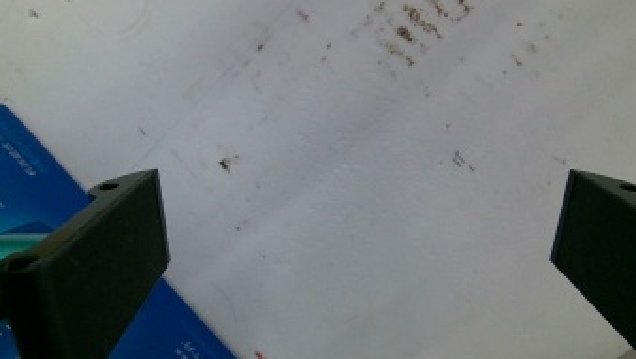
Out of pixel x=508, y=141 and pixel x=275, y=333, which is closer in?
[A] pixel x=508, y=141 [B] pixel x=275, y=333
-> [A] pixel x=508, y=141
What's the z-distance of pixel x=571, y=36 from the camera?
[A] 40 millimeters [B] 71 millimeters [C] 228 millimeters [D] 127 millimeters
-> [C] 228 millimeters
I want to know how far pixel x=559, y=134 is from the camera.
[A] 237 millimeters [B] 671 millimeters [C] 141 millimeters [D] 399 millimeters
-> [A] 237 millimeters
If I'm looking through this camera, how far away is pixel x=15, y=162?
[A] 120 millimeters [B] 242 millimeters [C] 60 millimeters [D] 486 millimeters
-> [B] 242 millimeters
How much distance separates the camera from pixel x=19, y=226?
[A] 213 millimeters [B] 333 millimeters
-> [A] 213 millimeters
